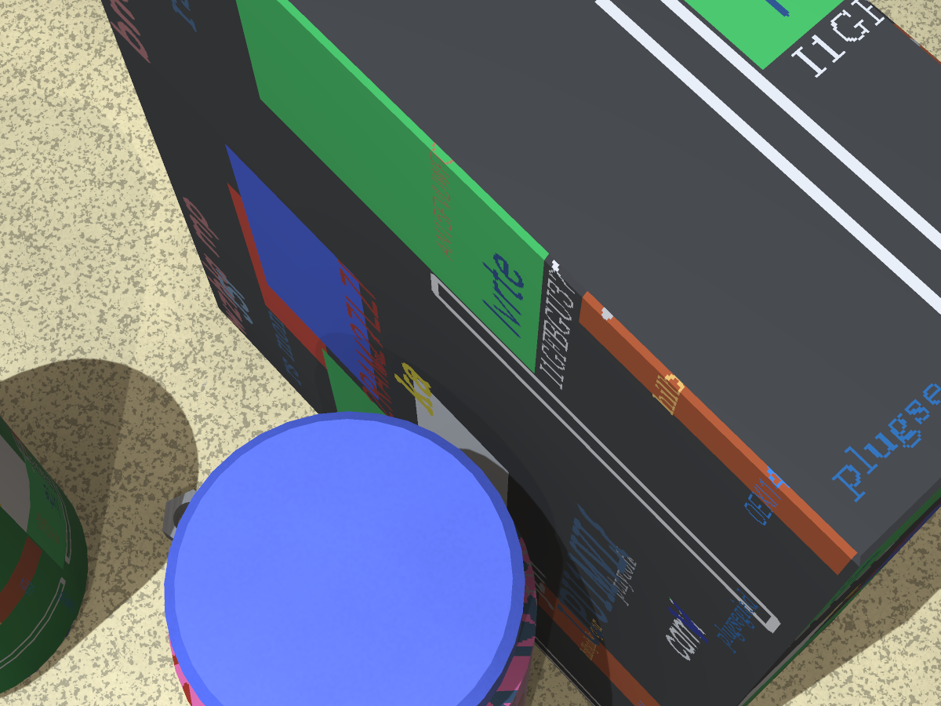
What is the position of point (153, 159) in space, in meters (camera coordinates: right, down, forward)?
(-0.087, -0.053, 0.462)

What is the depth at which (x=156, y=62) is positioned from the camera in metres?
0.305

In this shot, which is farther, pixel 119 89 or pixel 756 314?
pixel 119 89

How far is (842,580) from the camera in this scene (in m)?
0.204

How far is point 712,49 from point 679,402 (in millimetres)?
48

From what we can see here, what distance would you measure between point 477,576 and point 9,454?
128mm

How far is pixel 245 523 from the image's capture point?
271 millimetres

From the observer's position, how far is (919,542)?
42.3 cm

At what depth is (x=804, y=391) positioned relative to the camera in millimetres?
203

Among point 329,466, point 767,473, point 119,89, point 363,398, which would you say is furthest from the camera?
point 119,89

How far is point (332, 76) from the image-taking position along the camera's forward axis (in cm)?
22.7

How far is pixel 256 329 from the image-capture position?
41.9cm

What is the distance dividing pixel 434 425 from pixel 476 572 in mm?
66

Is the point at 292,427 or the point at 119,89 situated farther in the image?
the point at 119,89

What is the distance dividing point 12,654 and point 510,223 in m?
0.223

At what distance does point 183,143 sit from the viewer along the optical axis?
0.335 meters

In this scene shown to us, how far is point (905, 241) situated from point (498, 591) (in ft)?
0.300

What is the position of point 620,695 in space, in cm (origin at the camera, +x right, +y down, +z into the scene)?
(3.3, 7.5, 36.9)

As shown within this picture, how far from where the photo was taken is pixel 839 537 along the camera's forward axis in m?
0.197

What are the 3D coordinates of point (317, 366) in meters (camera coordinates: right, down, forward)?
(-0.035, 0.003, 0.387)

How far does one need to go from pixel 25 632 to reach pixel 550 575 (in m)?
0.126

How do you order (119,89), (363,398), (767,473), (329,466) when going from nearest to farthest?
(767,473), (329,466), (363,398), (119,89)

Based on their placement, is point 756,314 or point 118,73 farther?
point 118,73
